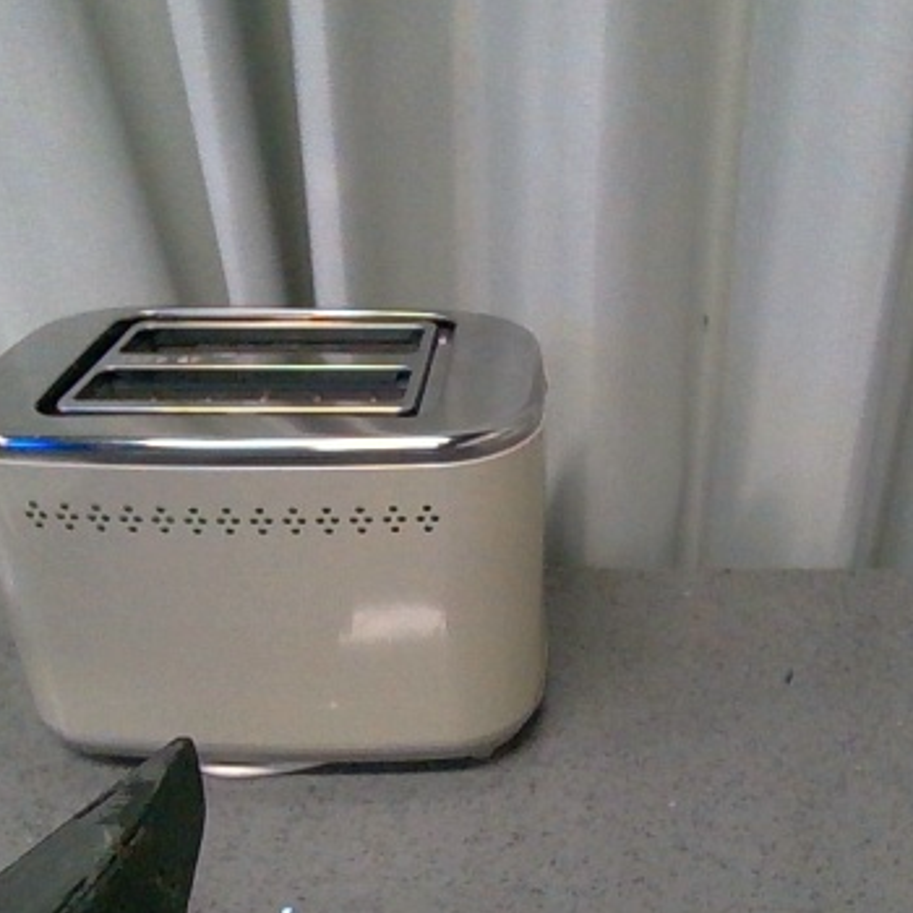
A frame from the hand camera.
In which direction and by how much should the end effector translate sideways to align with the toaster seen at [264, 520]?
Estimate: 114 millimetres to the left.
how far ahead along the gripper direction is the toaster seen at [264, 520]
Approximately 291 millimetres.
